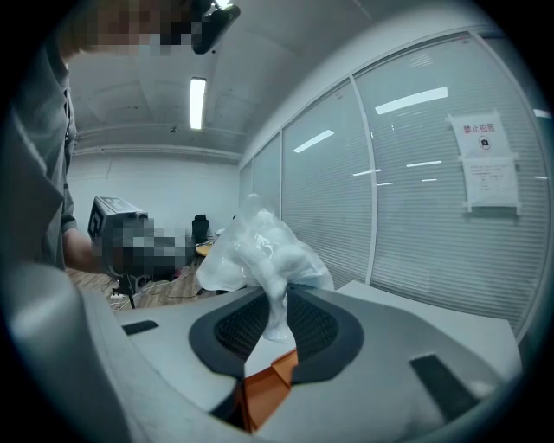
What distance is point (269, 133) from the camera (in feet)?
6.092

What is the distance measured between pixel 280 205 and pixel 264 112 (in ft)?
6.167

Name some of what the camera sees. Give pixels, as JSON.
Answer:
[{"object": "bag", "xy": [260, 251]}, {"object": "orange box", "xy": [265, 389]}]

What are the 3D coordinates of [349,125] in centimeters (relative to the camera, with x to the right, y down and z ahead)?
(55.0, -73.1, 80.4)

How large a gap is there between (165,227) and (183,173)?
1.490 meters

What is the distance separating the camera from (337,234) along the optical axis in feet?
3.166

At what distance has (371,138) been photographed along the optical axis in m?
0.677

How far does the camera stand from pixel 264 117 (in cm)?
203.1

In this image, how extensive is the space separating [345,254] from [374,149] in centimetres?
76.2

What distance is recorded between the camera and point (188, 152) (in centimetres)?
258.1

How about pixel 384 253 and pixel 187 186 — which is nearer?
pixel 384 253

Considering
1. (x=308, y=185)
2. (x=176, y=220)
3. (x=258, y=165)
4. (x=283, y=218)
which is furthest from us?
(x=176, y=220)

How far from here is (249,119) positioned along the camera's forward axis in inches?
99.92

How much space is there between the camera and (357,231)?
0.822m

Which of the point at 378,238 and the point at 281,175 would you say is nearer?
the point at 378,238

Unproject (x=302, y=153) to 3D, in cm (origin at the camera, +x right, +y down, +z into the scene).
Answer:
(26.2, -70.2, 128.7)

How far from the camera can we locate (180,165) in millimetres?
2832

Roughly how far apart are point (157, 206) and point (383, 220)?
4.220 metres
